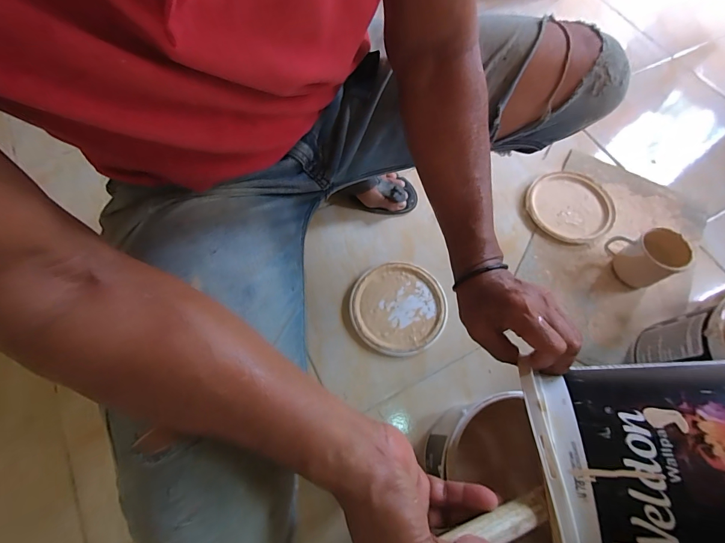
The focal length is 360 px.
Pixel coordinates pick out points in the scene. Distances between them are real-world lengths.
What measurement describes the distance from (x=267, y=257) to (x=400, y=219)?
42.8 centimetres

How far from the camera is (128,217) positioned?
14.76 inches

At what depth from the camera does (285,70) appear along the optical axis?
241 mm

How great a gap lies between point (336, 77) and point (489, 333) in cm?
28.0

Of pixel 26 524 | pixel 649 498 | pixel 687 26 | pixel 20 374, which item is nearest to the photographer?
pixel 649 498

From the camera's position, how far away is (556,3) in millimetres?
1106

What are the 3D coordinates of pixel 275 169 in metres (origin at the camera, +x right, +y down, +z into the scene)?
(-0.097, -0.114, 0.404)

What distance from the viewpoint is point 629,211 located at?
2.529 ft

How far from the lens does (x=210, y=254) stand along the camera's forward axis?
1.141ft

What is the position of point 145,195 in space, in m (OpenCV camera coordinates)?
(-0.226, -0.079, 0.376)

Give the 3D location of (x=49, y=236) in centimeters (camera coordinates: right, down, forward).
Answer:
(-18.4, -2.1, 21.3)

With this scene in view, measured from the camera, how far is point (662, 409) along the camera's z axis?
285 millimetres

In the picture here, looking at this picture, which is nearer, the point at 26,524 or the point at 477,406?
the point at 477,406

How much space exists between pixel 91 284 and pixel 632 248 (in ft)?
2.640

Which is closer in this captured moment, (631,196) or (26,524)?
(26,524)

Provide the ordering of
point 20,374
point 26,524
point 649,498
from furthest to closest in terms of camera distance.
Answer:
point 20,374, point 26,524, point 649,498

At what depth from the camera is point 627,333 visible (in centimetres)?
65.8

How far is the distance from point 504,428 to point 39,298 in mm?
518

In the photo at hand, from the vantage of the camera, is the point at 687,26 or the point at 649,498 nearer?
the point at 649,498

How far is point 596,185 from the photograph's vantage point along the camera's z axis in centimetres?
78.9

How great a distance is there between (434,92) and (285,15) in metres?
0.185

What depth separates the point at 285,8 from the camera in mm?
207

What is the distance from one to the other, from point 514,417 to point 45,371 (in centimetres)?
51.4
